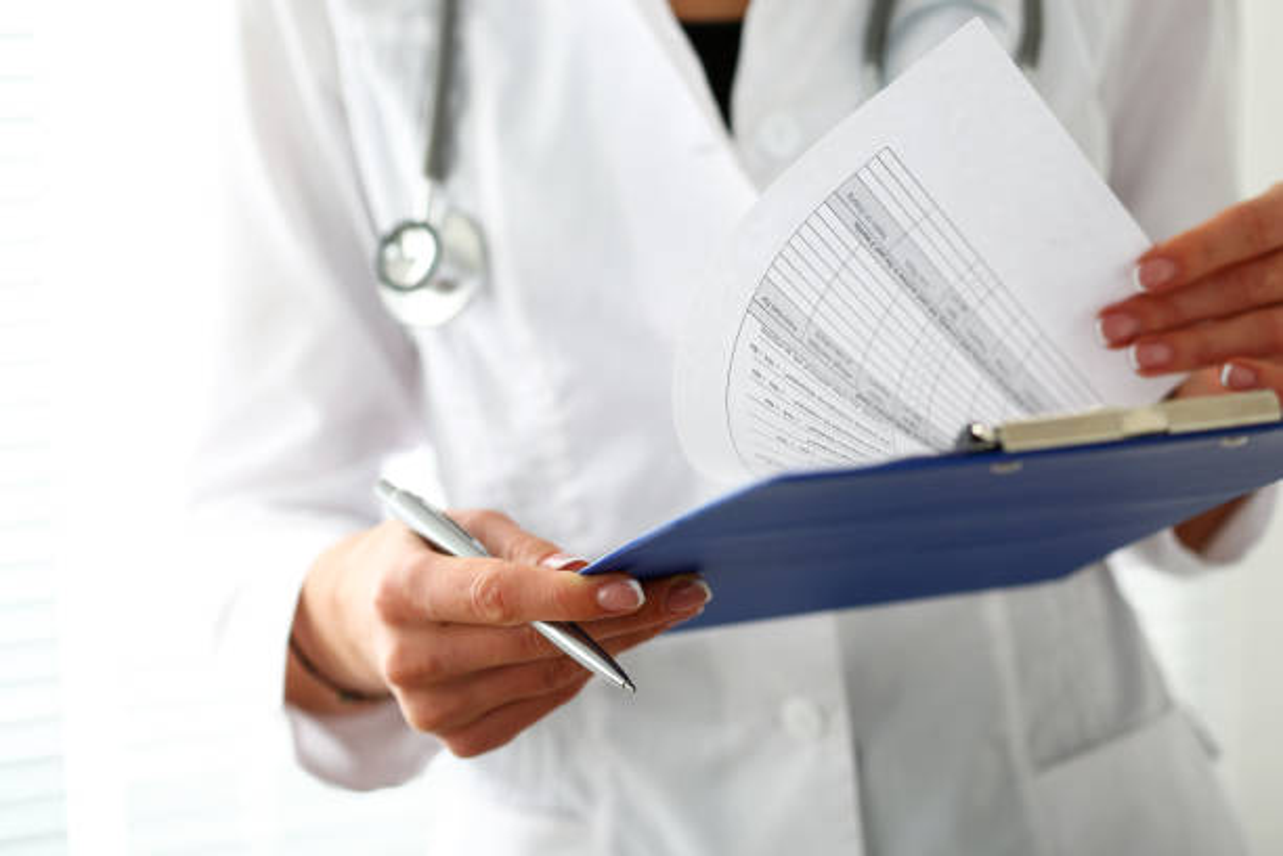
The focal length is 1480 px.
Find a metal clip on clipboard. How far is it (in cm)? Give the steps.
Location: (1126, 424)
Endpoints: (959, 441), (1277, 403)
Span in the image = √((1277 − 959)² + (441 − 403)²) = 320 px
Real span ≈ 11.0 cm
Depth = focal length × real span / span in the image = 1480 × 11.0 / 320 = 50.9 cm
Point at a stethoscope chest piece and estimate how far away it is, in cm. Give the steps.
Location: (430, 269)
Endpoints: (390, 311), (474, 221)
Span in the image = √((474 − 390)² + (311 − 221)²) = 123 px
Real span ≈ 6.5 cm
Depth = focal length × real span / span in the image = 1480 × 6.5 / 123 = 78.2 cm
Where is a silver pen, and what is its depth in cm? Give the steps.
Location: (472, 546)
Endpoints: (378, 483), (636, 691)
Span in the image = √((636 − 378)² + (691 − 483)²) = 331 px
Real span ≈ 14.3 cm
Depth = focal length × real span / span in the image = 1480 × 14.3 / 331 = 63.9 cm
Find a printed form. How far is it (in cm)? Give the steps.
Location: (912, 282)
Endpoints: (686, 445), (1084, 160)
Span in the image = √((1084 − 686)² + (445 − 160)²) = 490 px
Real span ≈ 19.7 cm
Depth = focal length × real span / span in the image = 1480 × 19.7 / 490 = 59.5 cm
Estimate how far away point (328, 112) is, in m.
0.814
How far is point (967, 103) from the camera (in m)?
0.575
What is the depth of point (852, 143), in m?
0.558
